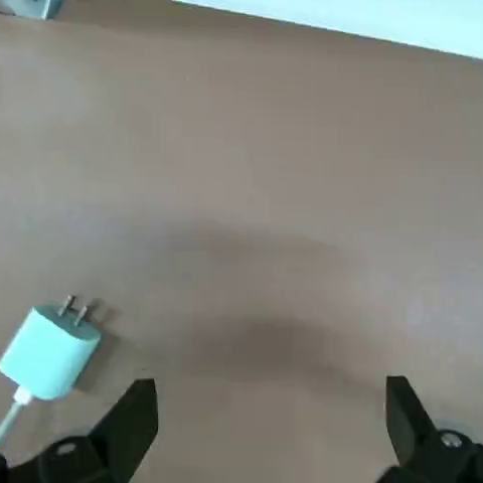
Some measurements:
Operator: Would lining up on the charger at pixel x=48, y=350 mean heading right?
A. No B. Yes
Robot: A.
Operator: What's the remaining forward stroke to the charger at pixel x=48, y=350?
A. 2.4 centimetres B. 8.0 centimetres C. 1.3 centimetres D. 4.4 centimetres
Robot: B.
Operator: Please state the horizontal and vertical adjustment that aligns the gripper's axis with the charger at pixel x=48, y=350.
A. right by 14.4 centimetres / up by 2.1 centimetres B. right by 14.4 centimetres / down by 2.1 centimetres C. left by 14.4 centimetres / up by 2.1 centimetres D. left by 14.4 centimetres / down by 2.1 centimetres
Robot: D.
